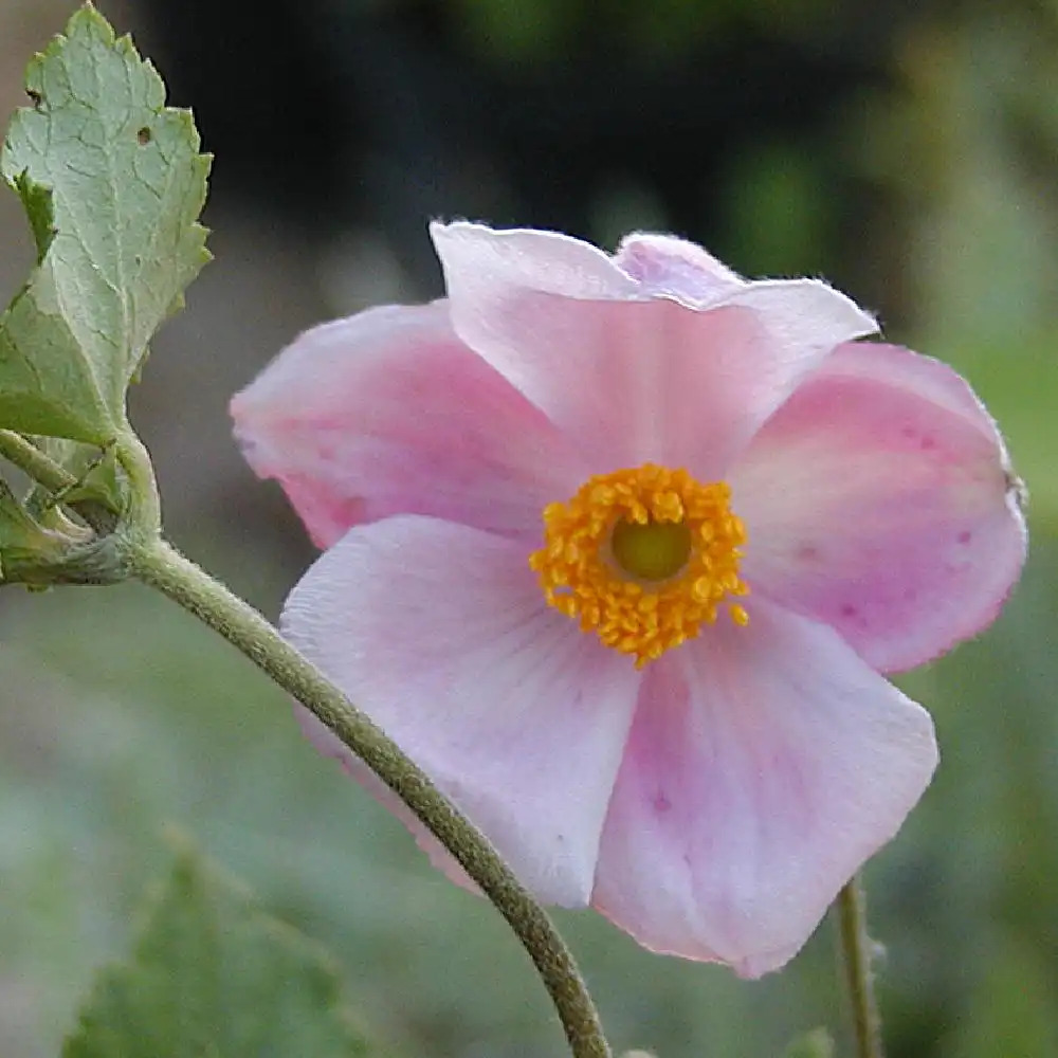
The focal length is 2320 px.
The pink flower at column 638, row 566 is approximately 54 mm in width.
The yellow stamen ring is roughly 16 mm across.
